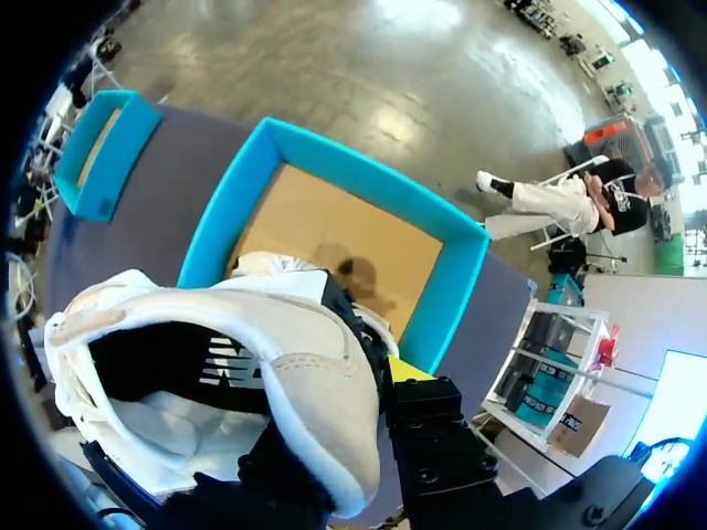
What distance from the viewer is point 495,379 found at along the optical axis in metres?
0.501

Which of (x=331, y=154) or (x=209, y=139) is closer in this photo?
(x=331, y=154)

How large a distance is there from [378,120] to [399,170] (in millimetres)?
370

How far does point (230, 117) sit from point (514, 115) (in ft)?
7.707

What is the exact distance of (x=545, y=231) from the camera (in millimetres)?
1383

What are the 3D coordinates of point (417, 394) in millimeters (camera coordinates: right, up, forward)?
(18, -47, 78)

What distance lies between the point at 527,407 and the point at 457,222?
1.373 metres

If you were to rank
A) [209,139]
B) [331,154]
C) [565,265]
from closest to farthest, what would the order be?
[331,154] < [209,139] < [565,265]

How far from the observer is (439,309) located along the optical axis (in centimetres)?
35.9

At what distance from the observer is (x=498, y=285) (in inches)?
19.34

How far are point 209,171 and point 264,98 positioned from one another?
118.8cm

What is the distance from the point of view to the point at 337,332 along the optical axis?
0.296ft

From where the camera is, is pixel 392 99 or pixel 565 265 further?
pixel 565 265

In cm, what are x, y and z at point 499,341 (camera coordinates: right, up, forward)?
(32.7, -17.5, 49.8)

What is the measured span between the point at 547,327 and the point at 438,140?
1406mm

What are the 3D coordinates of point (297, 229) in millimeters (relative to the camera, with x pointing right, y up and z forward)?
(-125, 75, 392)

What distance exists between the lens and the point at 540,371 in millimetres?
1029

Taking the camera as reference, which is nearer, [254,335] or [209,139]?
[254,335]

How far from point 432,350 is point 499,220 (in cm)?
116.2

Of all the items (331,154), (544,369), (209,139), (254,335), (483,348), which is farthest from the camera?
(544,369)

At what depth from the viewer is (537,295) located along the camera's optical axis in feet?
4.923

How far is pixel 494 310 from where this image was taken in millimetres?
490

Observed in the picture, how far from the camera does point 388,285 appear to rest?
42.7 cm
